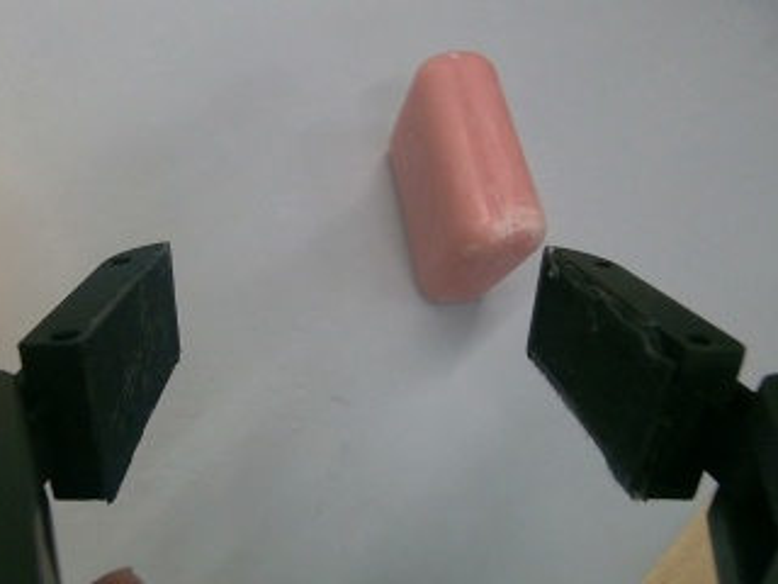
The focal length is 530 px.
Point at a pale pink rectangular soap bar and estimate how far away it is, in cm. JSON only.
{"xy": [470, 200], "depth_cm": 16.1}
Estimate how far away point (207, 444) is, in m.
0.176
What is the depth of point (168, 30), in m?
0.240
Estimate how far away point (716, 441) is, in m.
0.074
